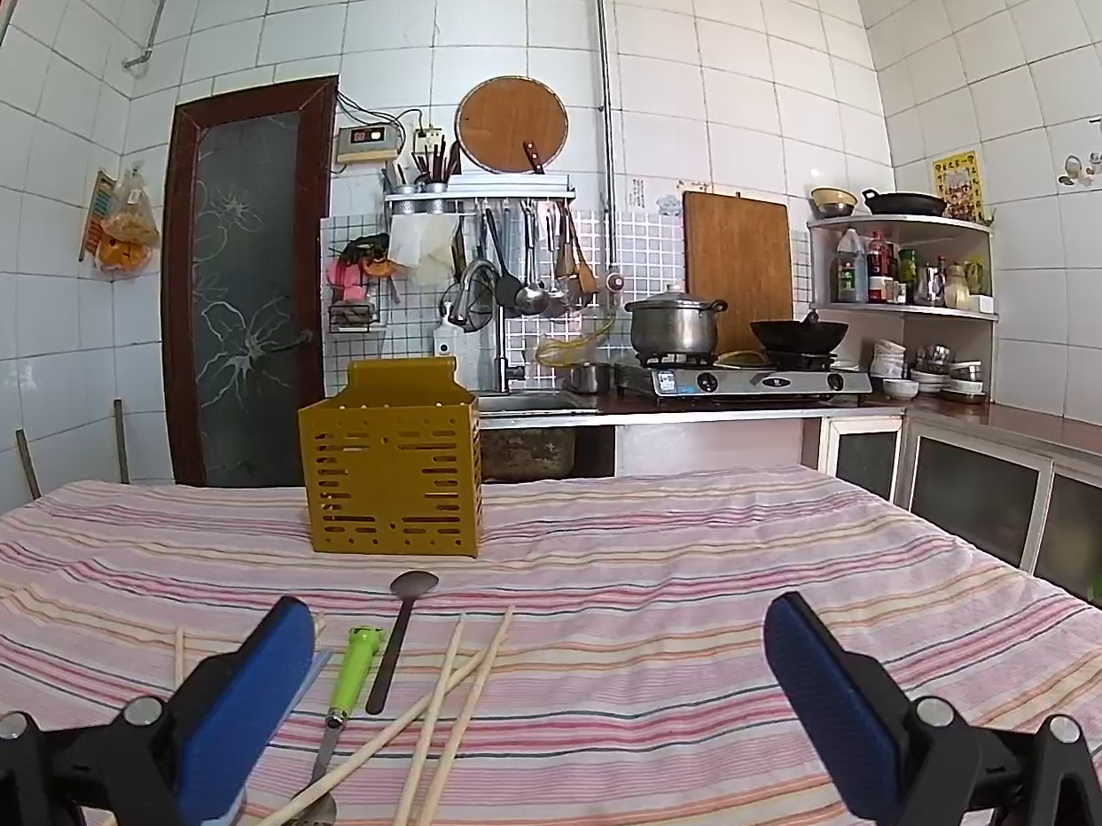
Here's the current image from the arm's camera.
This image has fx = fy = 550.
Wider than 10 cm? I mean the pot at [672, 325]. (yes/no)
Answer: Yes
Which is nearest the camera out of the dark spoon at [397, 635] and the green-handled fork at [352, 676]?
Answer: green-handled fork
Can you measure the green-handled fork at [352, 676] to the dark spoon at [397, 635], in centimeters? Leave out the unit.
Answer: 5.5
